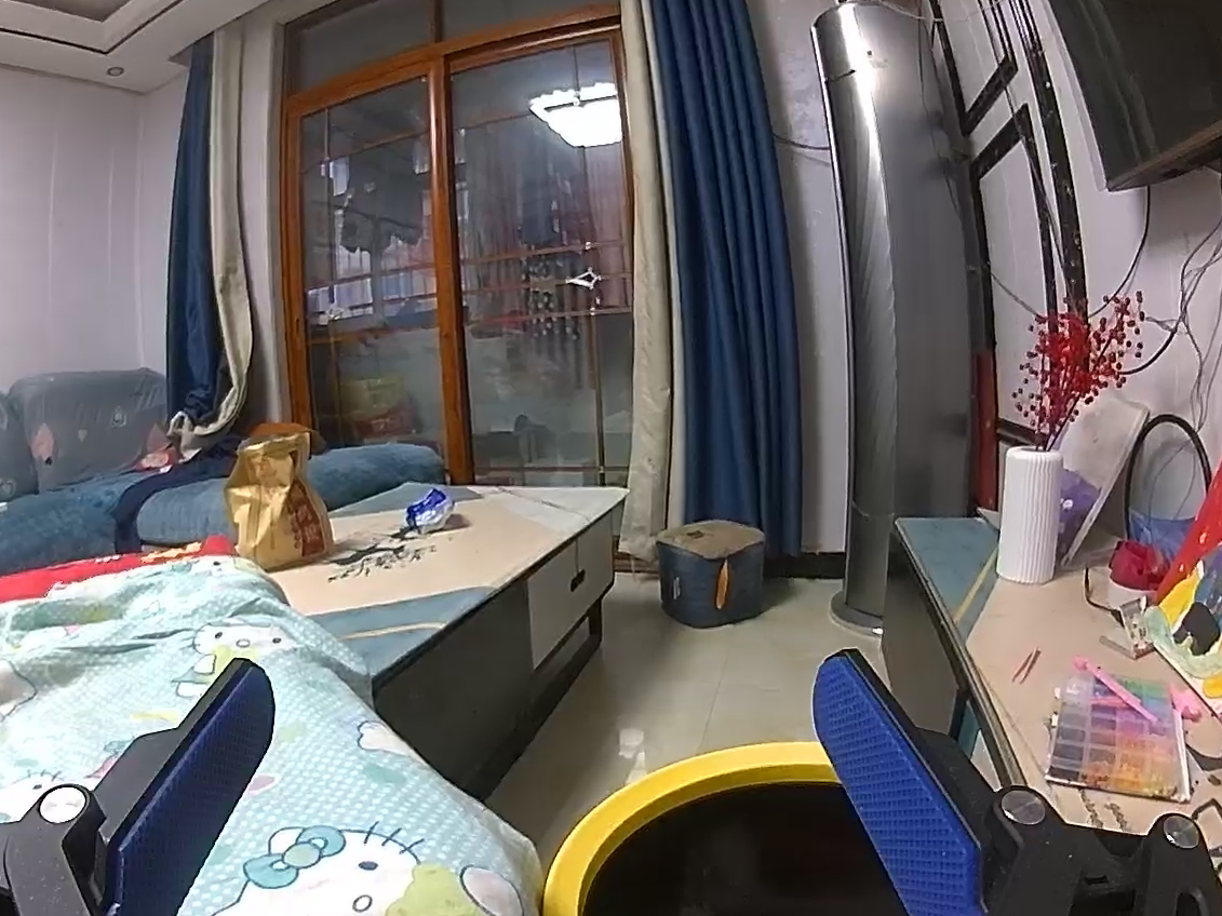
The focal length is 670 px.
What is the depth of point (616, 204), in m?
2.42
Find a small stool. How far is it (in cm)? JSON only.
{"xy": [711, 570], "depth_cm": 180.2}
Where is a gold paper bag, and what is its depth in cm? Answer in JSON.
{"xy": [276, 500], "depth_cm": 118.3}
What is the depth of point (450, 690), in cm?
95.4
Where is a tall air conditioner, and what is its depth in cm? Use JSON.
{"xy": [891, 317], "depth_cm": 153.2}
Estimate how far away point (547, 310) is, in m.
2.61
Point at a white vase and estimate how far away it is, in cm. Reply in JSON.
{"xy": [1029, 515], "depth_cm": 77.9}
